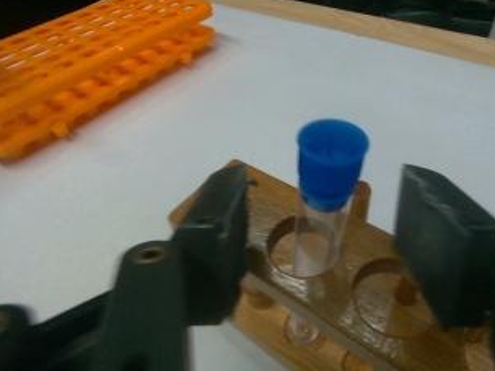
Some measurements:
**Is the blue cap at <332, 139> to the right of the orange rack at <51, 74> or to the left of it, in the image?**
right

**To end up at the orange rack at <51, 74>, does the blue cap at <332, 139> have to move farther from the camera or closer to it?**
farther

**Is the blue cap at <332, 139> under 3 centimetres wide?**
yep

